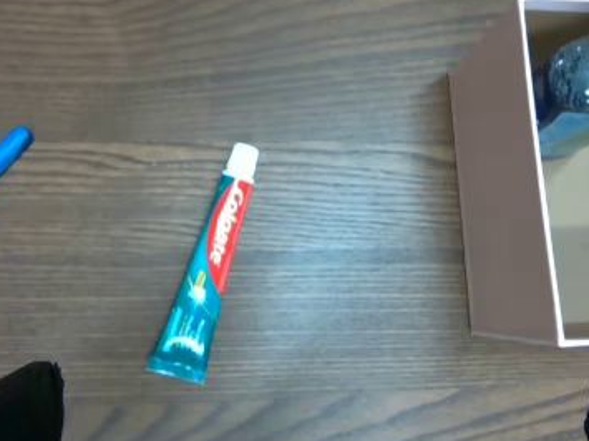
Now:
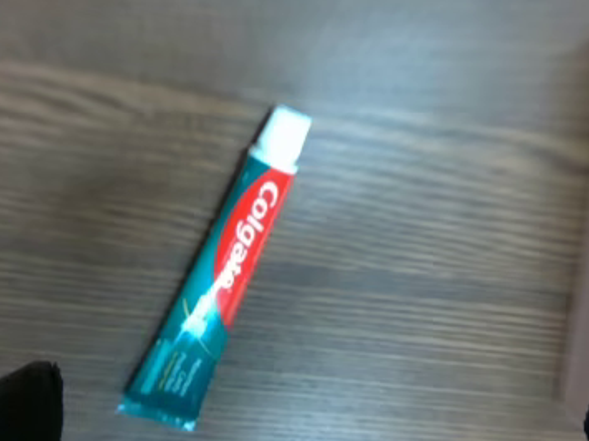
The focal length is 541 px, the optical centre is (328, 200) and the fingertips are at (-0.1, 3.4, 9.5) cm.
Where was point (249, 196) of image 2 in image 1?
[225, 198]
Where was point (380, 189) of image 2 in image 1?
[313, 193]
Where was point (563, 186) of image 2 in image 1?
[436, 177]
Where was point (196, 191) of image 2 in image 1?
[190, 209]
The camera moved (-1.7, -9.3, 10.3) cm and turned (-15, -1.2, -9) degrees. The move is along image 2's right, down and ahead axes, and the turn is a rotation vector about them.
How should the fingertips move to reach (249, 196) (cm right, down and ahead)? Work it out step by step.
Match in image 1: (225, 198)
Lens distortion: small
Corrected for the turn = (225, 198) rotated by (15, 1.2, 9) degrees = (246, 38)
Shift in y = 38 - 196 = -158 px
Pixels from centre = 38 - 200 = -162 px
Depth = (focal length * move down - pixels from centre * move ahead) / shift = (541 * (-9.3) - (-162) * 10.3) / (-158) = (-5031.3 - (-1668.6)) / (-158) = -3362.7 / (-158) = 21.3 cm
Right of the camera = (x - centre x) * depth / focal length = (249 - 328) * 21.3 / 541 = -3.1 cm
Down from the camera = (y - centre y) * depth / focal length = (196 - 200) * 21.3 / 541 = -0.2 cm
From the fingertips = (right, down, depth) - fingertips = (-3.1, -0.2, 21.3) - (-0.1, 3.4, 9.5) = (-3.0, -3.6, 11.8) cm
Between the fingers? no
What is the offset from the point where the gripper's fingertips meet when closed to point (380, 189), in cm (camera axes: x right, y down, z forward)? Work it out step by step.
Match in image 1: (313, 193)
Lens distortion: small
Corrected for the turn = (313, 193) rotated by (15, 1.2, 9) degrees = (337, 47)
Shift in y = 47 - 189 = -142 px
Pixels from centre = 47 - 200 = -153 px
Depth = (focal length * move down - pixels from centre * move ahead) / shift = (541 * (-9.3) - (-153) * 10.3) / (-142) = (-5031.3 - (-1575.9)) / (-142) = -3455.4 / (-142) = 24.3 cm
Right of the camera = (x - centre x) * depth / focal length = (380 - 328) * 24.3 / 541 = 2.3 cm
Down from the camera = (y - centre y) * depth / focal length = (189 - 200) * 24.3 / 541 = -0.5 cm
From the fingertips = (right, down, depth) - fingertips = (2.3, -0.5, 24.3) - (-0.1, 3.4, 9.5) = (2.4, -3.9, 14.8) cm
Between the fingers? no
